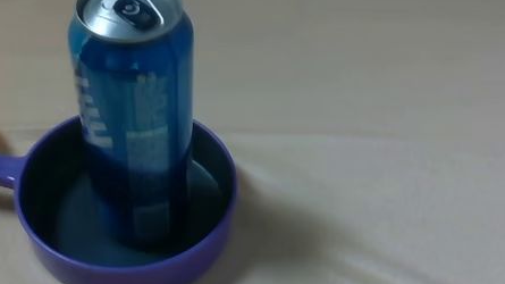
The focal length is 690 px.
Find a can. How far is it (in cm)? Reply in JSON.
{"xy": [129, 32], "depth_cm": 34.1}
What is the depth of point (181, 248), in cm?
46.1
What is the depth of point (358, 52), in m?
0.603
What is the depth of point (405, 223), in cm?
47.9
